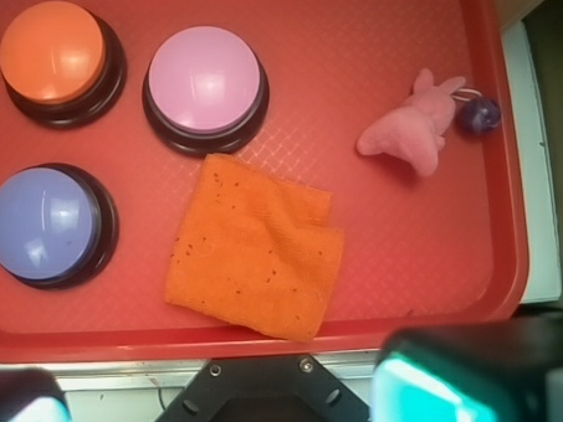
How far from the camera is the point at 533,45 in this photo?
341 mm

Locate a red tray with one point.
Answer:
(446, 278)

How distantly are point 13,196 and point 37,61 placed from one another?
0.298 feet

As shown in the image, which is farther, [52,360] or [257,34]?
[257,34]

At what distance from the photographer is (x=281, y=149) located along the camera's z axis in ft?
0.975

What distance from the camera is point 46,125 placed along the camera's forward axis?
27.7cm

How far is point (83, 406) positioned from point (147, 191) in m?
0.158

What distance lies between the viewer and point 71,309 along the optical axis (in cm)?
26.2

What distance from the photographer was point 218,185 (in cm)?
27.1

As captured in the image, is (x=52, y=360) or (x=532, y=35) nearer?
(x=52, y=360)

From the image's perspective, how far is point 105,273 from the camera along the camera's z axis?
0.882ft

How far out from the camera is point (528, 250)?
29.9 cm

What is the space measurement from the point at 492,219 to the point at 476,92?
92 millimetres

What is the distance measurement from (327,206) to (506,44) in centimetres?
20.3

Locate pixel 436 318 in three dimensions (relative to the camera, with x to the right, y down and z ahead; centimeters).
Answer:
(10.9, 7.5, 29.3)

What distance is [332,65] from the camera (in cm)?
31.1

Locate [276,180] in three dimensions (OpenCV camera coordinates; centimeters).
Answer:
(-0.3, -2.1, 28.3)
